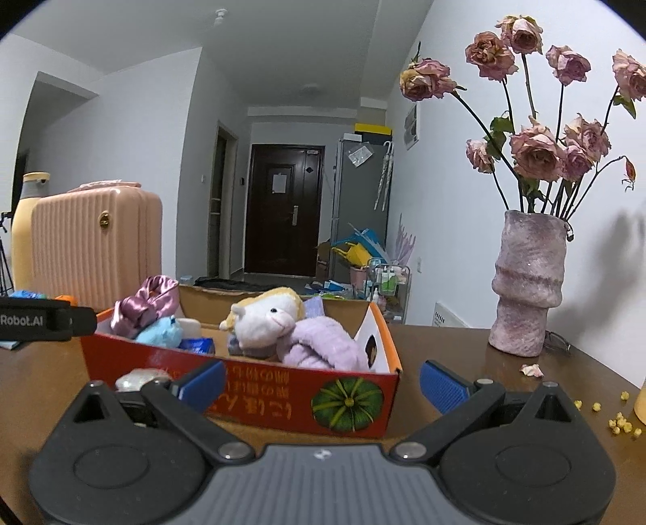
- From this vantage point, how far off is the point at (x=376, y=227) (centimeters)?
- About 293.7 centimeters
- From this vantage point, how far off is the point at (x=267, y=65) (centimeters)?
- About 262.8 centimeters
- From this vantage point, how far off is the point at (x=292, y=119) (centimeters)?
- About 417.6 centimeters
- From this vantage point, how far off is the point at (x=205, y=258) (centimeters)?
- About 333.8 centimeters
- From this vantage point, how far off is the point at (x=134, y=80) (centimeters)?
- About 210.7 centimeters
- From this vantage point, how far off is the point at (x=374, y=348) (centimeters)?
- About 33.3 centimeters
